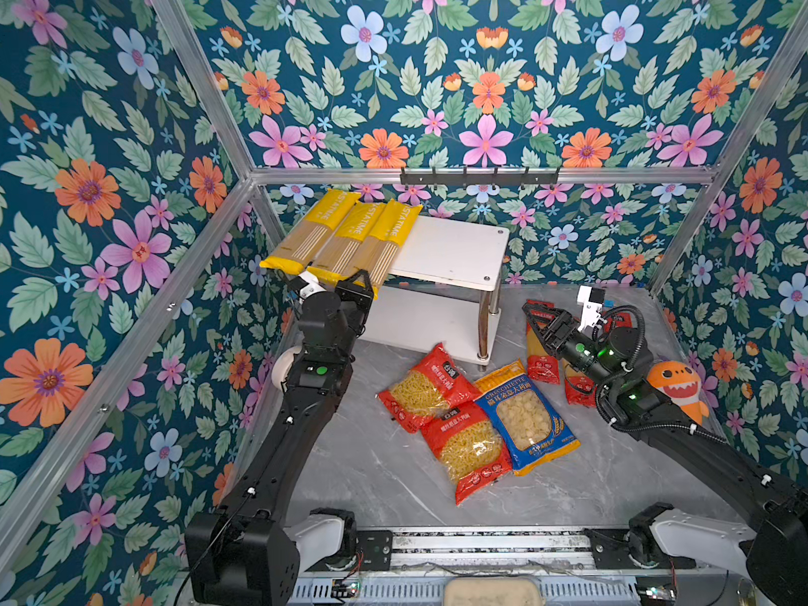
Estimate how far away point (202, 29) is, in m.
0.726
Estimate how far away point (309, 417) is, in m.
0.510
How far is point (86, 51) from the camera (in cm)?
56.2
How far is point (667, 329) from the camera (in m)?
1.184
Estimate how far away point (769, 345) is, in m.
0.823
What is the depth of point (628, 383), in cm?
57.4
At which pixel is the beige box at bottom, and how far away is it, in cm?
(458, 591), 67.4 cm
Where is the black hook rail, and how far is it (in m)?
(550, 179), 0.937 m
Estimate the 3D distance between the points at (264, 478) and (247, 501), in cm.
2.8
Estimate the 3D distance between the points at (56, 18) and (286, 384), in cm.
61.5
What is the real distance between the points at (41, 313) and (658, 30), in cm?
113.1
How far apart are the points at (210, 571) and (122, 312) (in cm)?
47.7
